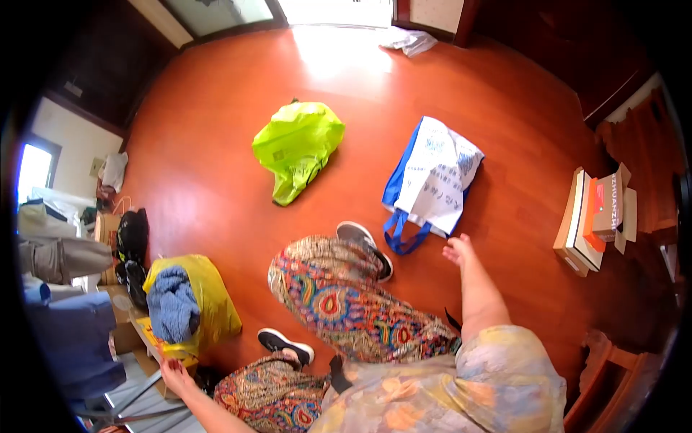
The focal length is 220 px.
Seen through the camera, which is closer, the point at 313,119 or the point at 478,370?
the point at 478,370

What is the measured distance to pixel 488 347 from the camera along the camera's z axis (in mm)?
171

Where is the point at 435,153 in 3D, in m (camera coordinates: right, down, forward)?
(0.249, -0.228, 0.651)

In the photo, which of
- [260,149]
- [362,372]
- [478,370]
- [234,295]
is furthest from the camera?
[234,295]

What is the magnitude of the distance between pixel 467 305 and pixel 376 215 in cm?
44.1

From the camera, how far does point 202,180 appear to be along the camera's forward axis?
32.46 inches

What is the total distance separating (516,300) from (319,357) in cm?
78.8

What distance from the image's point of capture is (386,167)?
0.776 m

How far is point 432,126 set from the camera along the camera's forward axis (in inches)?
26.44

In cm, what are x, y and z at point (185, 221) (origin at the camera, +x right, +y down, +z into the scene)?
(-84.5, -1.6, 84.7)

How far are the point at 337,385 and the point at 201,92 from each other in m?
1.385

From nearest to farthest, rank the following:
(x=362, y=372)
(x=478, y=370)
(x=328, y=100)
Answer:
(x=478, y=370) < (x=362, y=372) < (x=328, y=100)

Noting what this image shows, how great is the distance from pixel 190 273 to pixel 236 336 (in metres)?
0.378

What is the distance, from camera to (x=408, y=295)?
2.221ft

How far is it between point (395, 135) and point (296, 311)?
2.308 ft

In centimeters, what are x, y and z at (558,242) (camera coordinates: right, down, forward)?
(79.6, 6.9, 60.6)

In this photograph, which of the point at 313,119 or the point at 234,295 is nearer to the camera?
the point at 313,119

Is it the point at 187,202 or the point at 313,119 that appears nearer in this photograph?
the point at 313,119

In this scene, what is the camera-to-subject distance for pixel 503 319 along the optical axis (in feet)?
0.882

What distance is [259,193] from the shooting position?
78.2 centimetres

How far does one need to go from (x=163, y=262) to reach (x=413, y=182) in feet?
2.762

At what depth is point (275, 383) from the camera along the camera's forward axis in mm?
390

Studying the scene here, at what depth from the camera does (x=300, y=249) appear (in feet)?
1.169
